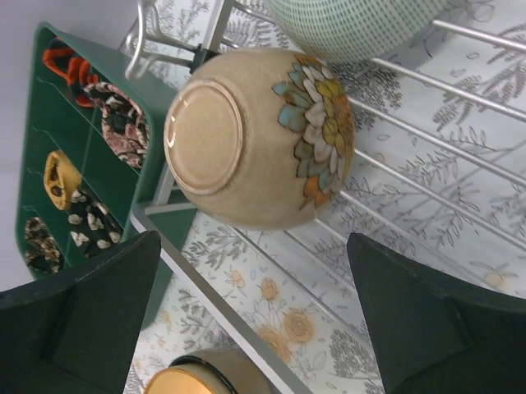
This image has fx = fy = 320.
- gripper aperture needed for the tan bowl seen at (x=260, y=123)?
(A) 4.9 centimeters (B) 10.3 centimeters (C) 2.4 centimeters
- B
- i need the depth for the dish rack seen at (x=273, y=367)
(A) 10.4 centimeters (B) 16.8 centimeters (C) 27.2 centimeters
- B
